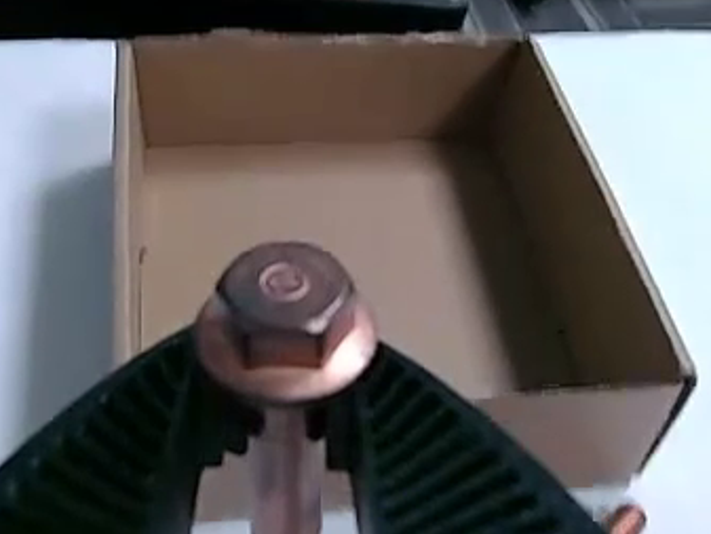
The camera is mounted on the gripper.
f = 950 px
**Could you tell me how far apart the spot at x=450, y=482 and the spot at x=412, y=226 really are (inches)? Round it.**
approx. 11 in

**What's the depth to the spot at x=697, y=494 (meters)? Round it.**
approx. 0.31 m

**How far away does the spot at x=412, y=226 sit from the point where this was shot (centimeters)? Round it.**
approx. 37 cm

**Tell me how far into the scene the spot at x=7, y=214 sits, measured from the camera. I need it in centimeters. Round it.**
approx. 35 cm

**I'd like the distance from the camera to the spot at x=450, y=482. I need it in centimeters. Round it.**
approx. 10 cm

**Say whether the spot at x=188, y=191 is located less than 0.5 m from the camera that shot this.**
yes

